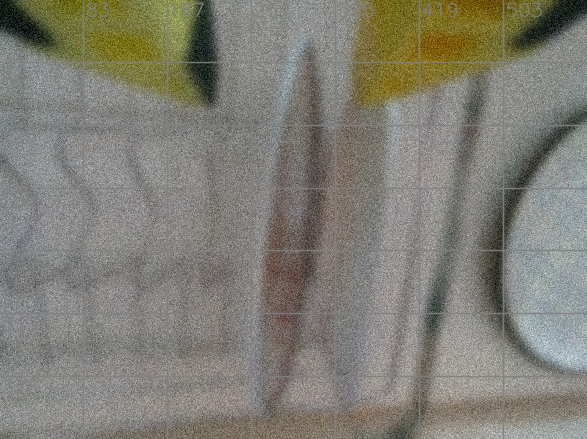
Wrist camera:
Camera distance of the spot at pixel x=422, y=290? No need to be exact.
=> 34 centimetres.
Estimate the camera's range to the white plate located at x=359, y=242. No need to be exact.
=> 13 centimetres.
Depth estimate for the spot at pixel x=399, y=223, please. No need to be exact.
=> 32 centimetres.
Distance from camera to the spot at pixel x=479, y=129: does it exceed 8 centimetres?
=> Yes.
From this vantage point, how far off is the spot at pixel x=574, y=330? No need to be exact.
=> 37 centimetres.
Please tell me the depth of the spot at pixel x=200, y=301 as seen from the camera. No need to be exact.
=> 30 centimetres.
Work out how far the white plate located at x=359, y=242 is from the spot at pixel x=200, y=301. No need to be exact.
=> 20 centimetres.
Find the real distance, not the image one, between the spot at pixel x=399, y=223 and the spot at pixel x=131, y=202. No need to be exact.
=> 21 centimetres.
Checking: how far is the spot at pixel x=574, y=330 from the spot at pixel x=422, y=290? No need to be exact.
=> 16 centimetres.
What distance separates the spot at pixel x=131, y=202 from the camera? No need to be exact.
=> 27 centimetres.
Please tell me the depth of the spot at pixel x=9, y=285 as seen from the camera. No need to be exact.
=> 26 centimetres.
